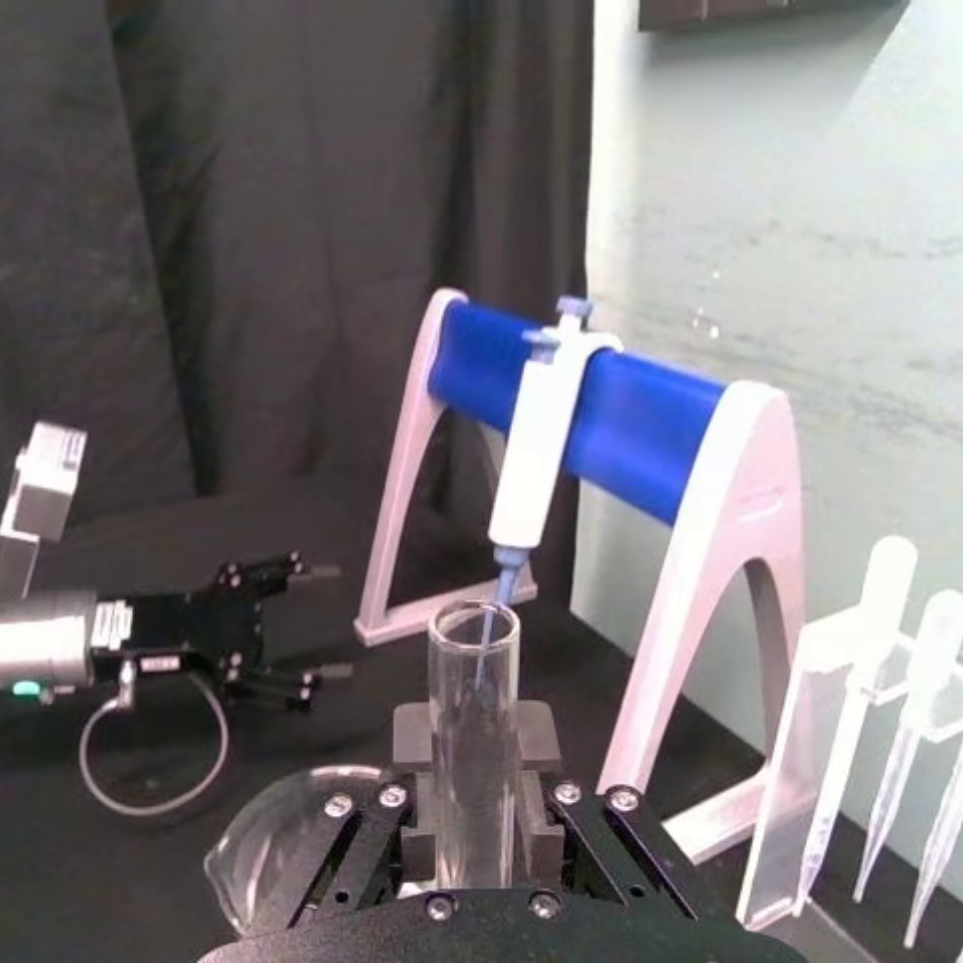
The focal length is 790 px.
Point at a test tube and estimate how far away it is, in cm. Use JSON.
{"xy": [468, 663], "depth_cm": 13.9}
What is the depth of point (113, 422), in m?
0.82
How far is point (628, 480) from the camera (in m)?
0.40
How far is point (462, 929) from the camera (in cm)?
9.5
